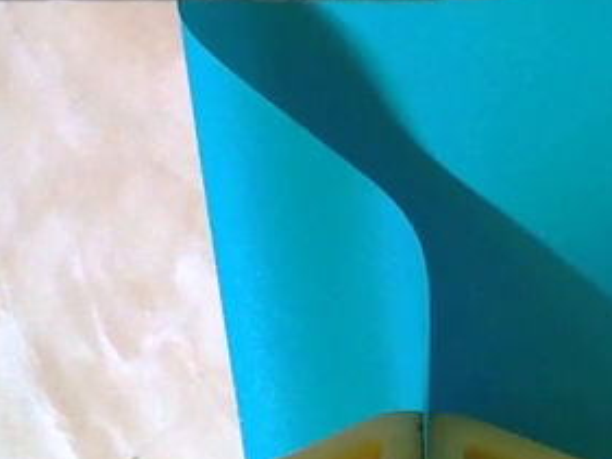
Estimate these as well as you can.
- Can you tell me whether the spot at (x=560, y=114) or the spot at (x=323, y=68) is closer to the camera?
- The spot at (x=560, y=114), it seems.
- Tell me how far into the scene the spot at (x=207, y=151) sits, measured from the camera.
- That's 12.4 centimetres.
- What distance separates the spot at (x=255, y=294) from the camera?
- The depth is 12.0 centimetres.
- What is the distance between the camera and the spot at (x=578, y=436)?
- Approximately 9.2 centimetres.
